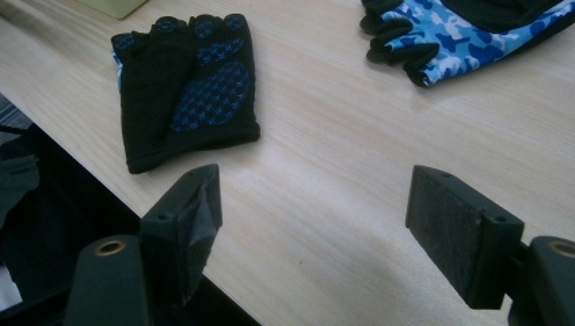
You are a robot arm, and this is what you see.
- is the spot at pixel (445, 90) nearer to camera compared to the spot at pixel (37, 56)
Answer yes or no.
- Yes.
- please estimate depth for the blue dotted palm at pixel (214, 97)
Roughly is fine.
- 17 centimetres.
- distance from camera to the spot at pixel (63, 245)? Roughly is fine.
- 25 centimetres.
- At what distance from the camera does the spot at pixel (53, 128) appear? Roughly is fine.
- 18 centimetres.
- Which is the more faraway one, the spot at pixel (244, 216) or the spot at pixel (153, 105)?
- The spot at pixel (153, 105).
